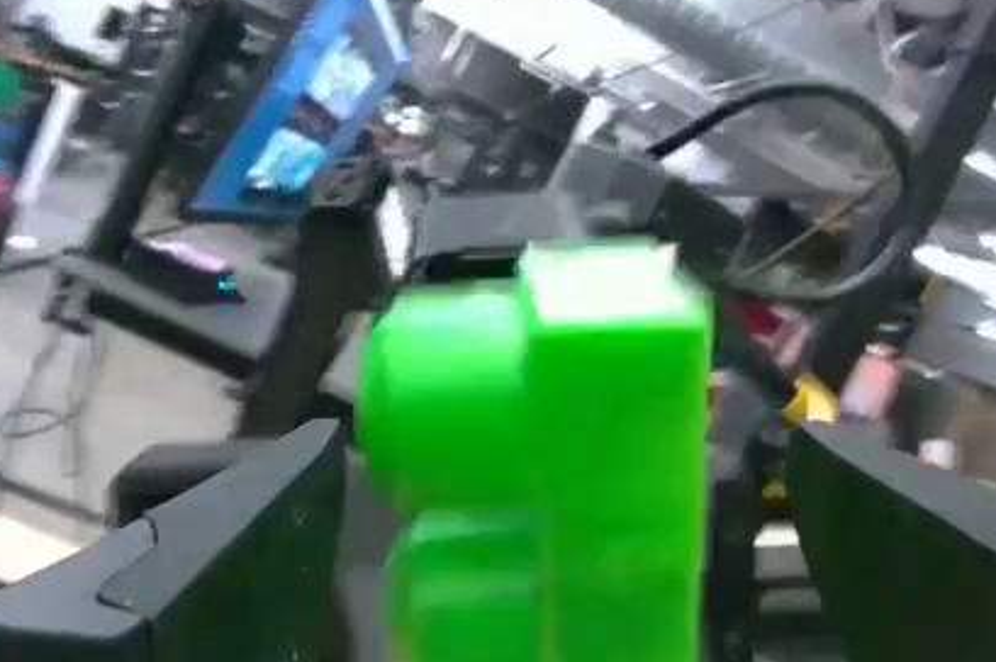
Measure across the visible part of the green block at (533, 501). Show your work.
Real size ≈ 3.7 cm
Edges: (395, 501), (704, 501)
Size in the image = 704 - 395 = 309 px
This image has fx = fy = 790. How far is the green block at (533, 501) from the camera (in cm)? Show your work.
Distance from the camera = focal length × real size / size in the image = 790 × 3.7 / 309 = 9.5 cm
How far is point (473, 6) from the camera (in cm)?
444.5
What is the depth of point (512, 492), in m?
0.095
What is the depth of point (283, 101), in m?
1.076
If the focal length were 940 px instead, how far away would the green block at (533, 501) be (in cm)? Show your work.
Distance from the camera = focal length × real size / size in the image = 940 × 3.7 / 309 = 11.3 cm
